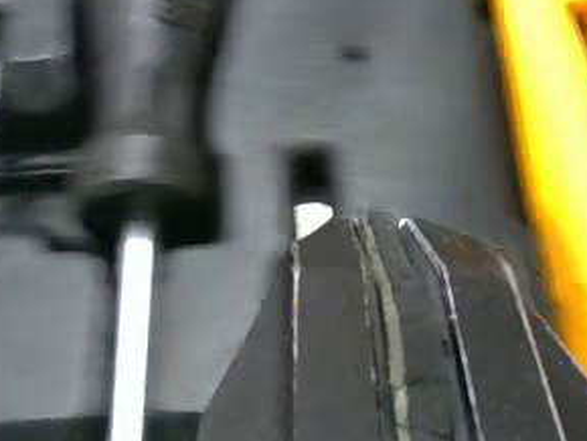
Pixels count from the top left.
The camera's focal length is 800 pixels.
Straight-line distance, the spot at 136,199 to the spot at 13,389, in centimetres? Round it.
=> A string stretched from the spot at 136,199 to the spot at 13,389 would measure 3 centimetres.
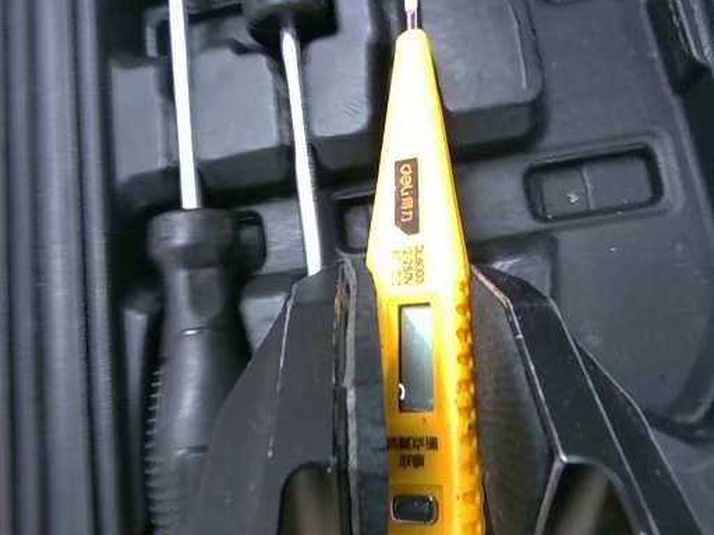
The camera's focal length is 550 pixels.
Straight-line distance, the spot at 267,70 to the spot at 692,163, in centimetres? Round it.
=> A string stretched from the spot at 267,70 to the spot at 692,163 would measure 9 centimetres.
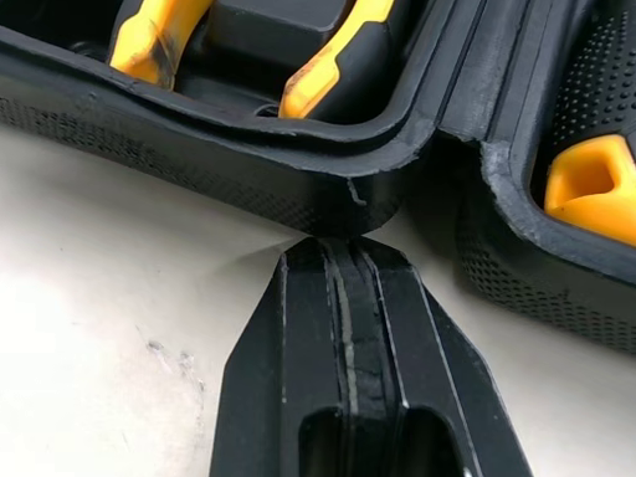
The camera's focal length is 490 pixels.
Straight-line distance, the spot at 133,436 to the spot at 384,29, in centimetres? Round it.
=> A string stretched from the spot at 133,436 to the spot at 384,29 would measure 8 centimetres.
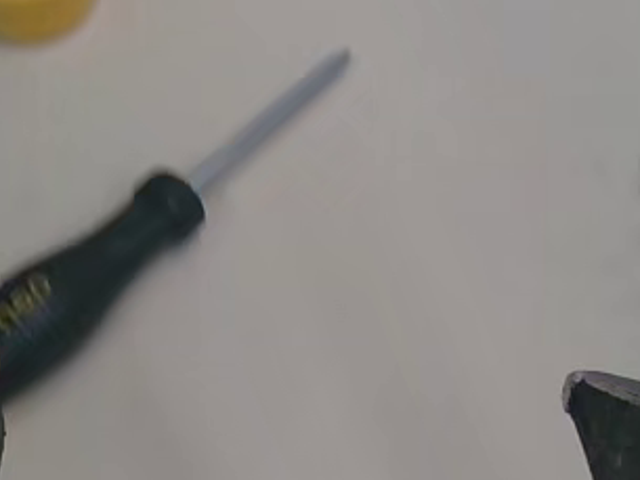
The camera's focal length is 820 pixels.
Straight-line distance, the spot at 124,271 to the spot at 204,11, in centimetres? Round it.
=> A string stretched from the spot at 124,271 to the spot at 204,11 would measure 9 centimetres.
